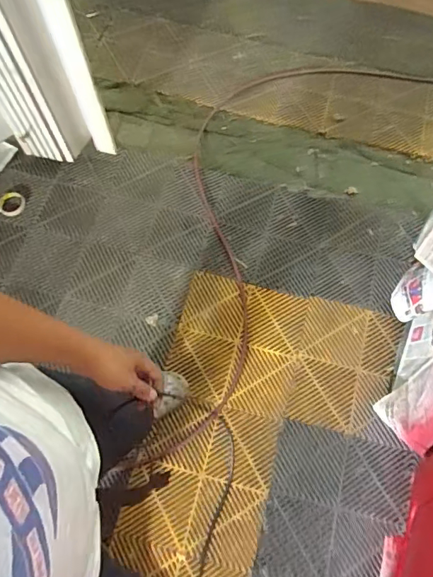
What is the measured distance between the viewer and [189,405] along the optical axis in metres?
1.457

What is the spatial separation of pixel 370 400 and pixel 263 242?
0.612 metres

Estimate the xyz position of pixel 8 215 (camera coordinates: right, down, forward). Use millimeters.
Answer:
(-709, -255, 1632)

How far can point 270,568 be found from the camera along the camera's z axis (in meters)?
1.346

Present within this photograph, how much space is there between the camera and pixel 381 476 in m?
1.410

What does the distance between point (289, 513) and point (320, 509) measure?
88 mm

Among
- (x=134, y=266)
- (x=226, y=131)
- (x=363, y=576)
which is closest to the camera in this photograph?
(x=363, y=576)

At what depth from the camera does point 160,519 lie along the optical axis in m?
1.383

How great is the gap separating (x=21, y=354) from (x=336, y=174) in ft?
4.754

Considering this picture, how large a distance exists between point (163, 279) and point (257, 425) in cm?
54.8

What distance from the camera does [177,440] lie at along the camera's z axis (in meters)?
1.428

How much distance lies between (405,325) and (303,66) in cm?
112.5

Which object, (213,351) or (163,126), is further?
(163,126)

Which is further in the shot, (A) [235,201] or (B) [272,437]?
(A) [235,201]

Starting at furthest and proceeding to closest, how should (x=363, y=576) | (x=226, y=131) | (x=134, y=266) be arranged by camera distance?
(x=226, y=131) > (x=134, y=266) > (x=363, y=576)

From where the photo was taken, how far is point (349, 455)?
4.674 feet

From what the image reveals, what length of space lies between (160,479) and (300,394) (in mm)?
475

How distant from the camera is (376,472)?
141.3 centimetres

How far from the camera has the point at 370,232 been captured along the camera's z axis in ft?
5.361

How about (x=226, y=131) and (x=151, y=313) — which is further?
(x=226, y=131)

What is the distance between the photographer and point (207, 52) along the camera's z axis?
1.896 meters

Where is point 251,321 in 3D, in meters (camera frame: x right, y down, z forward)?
(0.116, 0.104, 1.557)

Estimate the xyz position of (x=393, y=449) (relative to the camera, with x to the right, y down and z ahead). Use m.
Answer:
(0.529, 0.475, 1.433)
